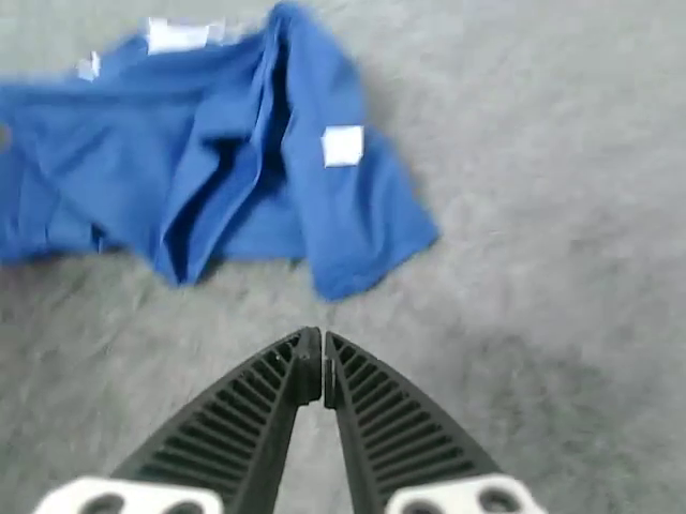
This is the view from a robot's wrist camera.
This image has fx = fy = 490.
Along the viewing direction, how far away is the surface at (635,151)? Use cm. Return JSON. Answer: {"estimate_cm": 25.9}
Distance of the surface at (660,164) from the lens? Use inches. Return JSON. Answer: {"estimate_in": 10.1}
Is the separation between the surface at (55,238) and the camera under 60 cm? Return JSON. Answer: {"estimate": true}
